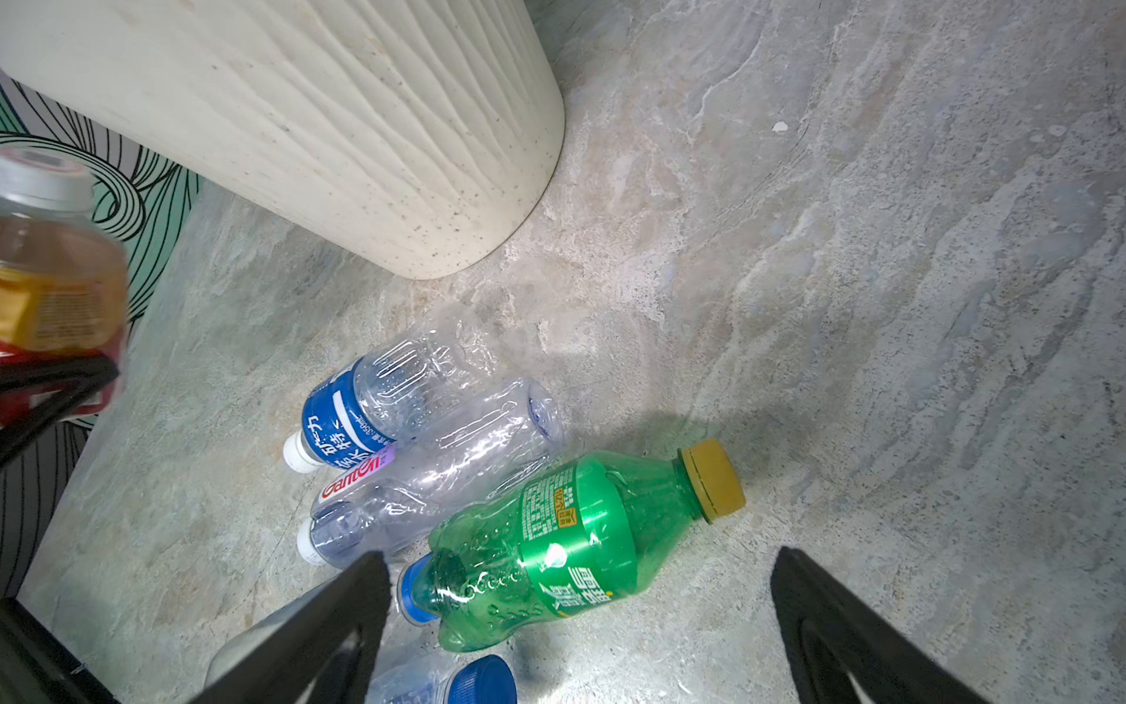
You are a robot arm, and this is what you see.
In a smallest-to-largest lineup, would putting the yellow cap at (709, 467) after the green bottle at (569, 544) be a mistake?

yes

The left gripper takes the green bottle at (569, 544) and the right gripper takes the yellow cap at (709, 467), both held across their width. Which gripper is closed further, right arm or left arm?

right arm

